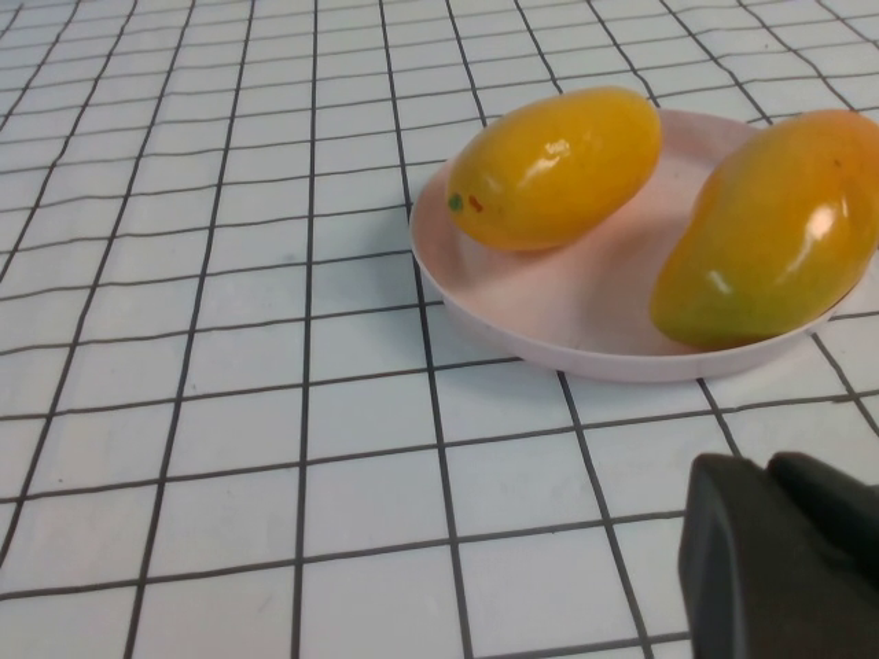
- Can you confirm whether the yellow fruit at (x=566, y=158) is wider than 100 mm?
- no
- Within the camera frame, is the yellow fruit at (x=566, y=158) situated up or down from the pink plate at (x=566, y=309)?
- up
